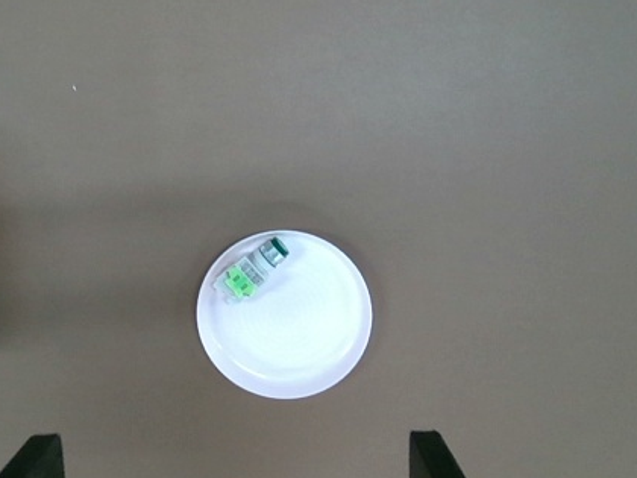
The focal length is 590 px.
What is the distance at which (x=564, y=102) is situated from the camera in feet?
1.98

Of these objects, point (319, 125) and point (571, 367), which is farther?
point (571, 367)

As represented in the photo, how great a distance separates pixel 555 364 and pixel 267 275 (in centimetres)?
32.8

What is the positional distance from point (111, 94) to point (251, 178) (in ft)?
0.55

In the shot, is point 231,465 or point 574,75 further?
point 231,465

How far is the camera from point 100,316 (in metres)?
0.63

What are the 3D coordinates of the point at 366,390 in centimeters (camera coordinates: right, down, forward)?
(5.1, 16.7, 65.5)

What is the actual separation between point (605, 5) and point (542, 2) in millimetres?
62

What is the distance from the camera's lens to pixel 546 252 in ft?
2.07

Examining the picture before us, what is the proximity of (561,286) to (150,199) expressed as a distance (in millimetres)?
443

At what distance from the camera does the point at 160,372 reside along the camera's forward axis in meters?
0.65

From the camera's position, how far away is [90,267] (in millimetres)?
623

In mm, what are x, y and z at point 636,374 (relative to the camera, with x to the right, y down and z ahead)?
(341, 145, 657)

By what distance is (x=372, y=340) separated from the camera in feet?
2.11

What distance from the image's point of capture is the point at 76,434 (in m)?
0.66

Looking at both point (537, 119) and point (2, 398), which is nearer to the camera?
point (537, 119)

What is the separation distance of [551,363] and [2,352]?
60.8 cm

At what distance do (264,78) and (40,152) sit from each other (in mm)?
250

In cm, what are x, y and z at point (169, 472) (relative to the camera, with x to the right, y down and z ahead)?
(-17.3, 27.0, 66.9)

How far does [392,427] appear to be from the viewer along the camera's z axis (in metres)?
0.66

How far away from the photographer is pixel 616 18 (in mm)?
589
